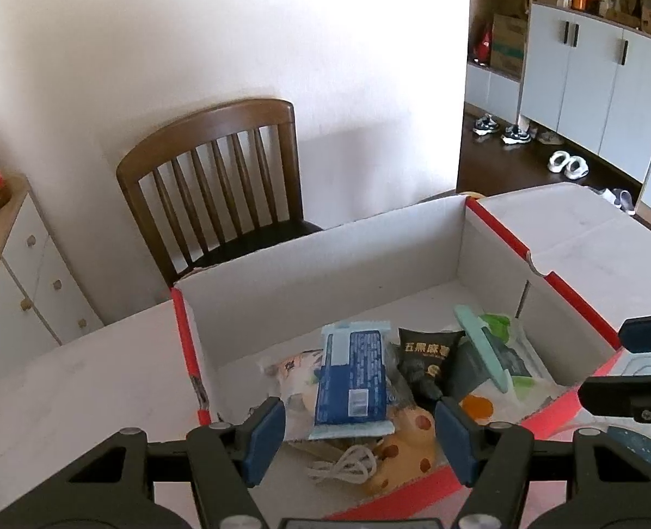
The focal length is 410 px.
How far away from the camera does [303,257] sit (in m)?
0.34

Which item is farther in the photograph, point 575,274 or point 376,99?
point 376,99

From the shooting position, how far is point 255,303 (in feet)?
1.15

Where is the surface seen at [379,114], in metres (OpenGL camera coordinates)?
(0.151, 0.449, -1.149)

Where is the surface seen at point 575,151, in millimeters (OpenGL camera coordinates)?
(1564, 770, -2185)

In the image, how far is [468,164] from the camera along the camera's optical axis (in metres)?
2.30

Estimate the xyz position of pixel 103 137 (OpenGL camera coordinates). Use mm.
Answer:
(-542, 319, -852)

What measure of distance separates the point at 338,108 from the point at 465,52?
46.7cm

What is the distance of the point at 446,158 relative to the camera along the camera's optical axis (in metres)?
1.35

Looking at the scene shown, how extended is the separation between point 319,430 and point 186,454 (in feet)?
0.53

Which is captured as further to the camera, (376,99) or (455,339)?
(376,99)

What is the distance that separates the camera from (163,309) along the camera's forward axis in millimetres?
446

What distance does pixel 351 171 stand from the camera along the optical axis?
1.23 m

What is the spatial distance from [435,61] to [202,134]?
2.355 ft

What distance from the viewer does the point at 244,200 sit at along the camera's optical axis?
1.07 m

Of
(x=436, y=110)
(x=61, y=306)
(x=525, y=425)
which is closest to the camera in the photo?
(x=525, y=425)

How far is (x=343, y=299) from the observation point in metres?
0.39

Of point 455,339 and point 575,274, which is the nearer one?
point 455,339

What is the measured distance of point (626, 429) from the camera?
10.74 inches

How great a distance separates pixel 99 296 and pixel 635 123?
98.08 inches

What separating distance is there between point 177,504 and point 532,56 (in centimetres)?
274.3

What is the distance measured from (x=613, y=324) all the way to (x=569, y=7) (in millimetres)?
2380

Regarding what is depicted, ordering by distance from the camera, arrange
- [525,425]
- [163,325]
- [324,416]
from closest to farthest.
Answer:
[525,425] → [324,416] → [163,325]
